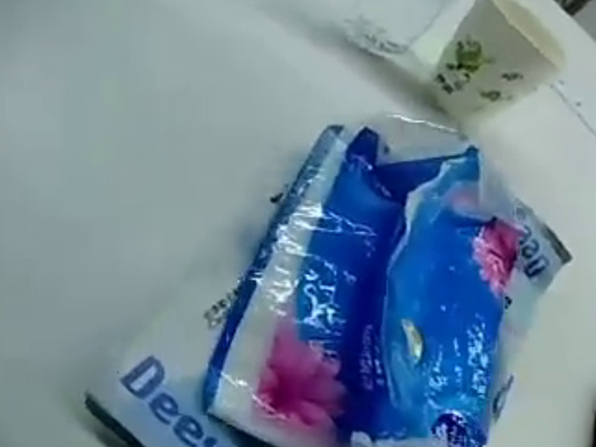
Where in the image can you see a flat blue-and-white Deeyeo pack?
(173, 418)

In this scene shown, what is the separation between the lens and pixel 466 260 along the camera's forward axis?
154 millimetres

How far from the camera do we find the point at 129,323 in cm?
12.9

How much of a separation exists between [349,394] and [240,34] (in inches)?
8.08

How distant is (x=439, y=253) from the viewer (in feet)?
0.486

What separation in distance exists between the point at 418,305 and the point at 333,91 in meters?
0.136

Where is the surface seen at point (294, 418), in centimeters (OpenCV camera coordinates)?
(-0.3, 5.8, 10.8)

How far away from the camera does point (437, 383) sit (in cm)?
12.7

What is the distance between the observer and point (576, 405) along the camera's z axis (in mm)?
167

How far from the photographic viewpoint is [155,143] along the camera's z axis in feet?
0.545

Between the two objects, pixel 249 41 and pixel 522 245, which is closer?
pixel 522 245

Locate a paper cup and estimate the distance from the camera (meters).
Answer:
[494, 47], 0.189 meters

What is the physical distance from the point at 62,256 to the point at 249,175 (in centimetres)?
8.7

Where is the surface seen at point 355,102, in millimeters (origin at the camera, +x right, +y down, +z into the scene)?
(30, -70, 218)

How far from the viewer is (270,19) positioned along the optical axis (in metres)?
0.234

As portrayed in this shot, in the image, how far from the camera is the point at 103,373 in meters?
0.118

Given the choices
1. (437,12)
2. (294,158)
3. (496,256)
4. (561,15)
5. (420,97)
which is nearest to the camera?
(496,256)

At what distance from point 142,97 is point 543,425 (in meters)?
0.264

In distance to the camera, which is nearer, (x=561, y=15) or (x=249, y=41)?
(x=249, y=41)
